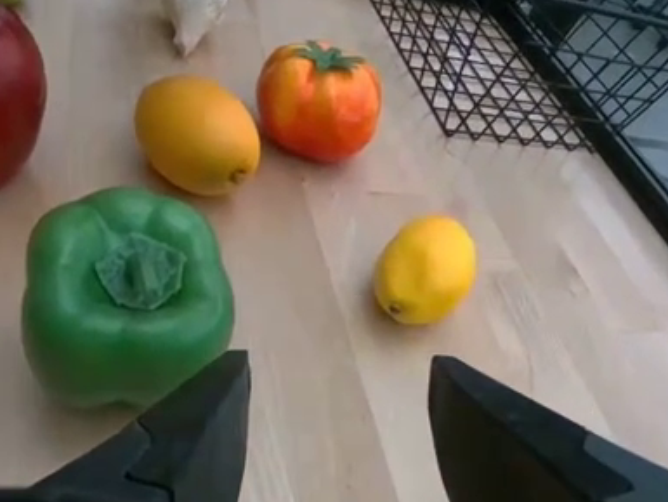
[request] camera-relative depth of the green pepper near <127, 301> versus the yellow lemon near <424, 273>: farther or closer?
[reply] Closer.
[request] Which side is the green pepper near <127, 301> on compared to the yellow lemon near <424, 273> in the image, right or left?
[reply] Left.
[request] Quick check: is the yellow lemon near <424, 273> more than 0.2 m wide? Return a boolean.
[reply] False
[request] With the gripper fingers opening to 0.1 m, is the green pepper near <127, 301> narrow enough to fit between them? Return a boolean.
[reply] True
